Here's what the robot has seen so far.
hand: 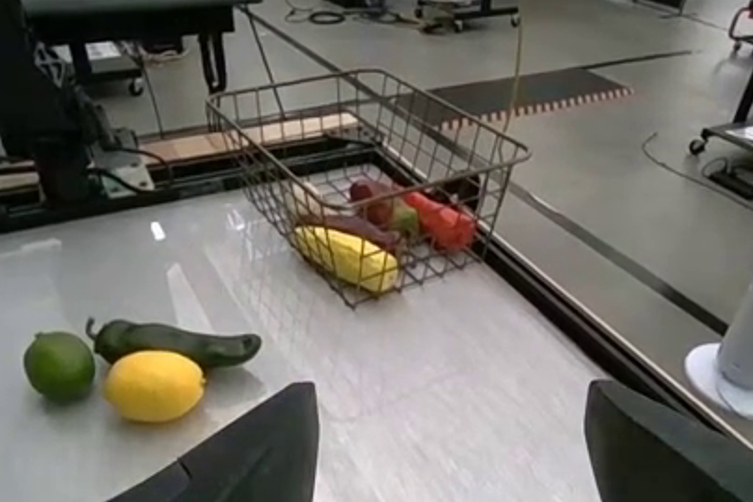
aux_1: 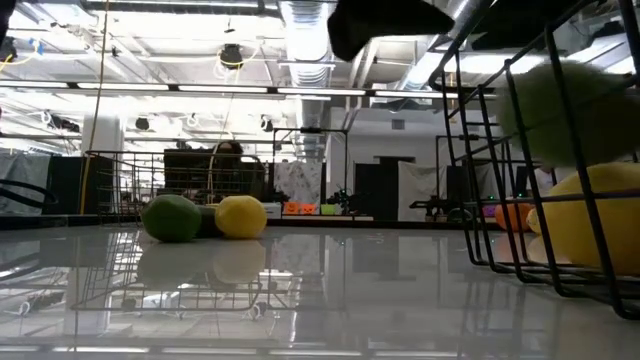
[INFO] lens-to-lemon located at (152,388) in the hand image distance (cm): 42.3
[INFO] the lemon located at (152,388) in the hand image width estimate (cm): 7.0
